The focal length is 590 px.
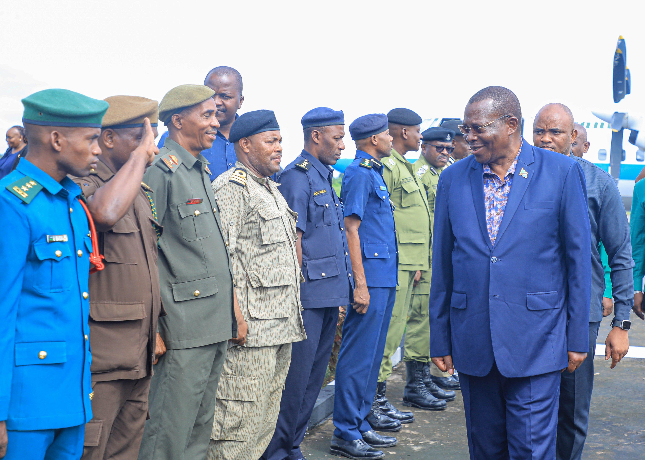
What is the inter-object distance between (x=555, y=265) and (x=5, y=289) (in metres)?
2.31

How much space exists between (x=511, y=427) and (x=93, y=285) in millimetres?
2005

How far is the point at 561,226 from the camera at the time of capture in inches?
111

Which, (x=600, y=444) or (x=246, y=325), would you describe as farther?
(x=600, y=444)

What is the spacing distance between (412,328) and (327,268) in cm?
211

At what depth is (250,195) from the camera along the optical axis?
3.38m

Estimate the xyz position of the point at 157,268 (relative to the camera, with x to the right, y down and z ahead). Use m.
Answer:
(-0.70, 0.17, 2.53)

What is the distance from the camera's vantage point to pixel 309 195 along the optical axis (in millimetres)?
3975

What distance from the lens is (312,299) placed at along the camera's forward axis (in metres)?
3.83

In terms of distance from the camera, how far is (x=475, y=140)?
9.64ft

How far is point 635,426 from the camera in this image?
4918 mm

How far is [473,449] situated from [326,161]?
2.17 metres

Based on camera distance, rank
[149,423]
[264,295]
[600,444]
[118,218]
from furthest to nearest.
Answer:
[600,444], [264,295], [149,423], [118,218]

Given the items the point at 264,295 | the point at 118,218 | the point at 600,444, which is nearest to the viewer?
the point at 118,218

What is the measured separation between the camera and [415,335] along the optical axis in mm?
5664

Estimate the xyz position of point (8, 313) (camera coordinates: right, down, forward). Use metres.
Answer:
(-0.97, 0.26, 1.84)

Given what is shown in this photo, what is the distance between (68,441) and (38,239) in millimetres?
700

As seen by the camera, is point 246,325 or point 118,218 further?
point 246,325

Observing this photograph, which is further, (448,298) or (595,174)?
(595,174)

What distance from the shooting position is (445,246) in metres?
3.10

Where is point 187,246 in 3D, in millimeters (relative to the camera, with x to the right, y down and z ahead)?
(-654, 78, 2881)

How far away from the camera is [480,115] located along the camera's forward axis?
2906 mm

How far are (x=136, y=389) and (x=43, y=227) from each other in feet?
2.72
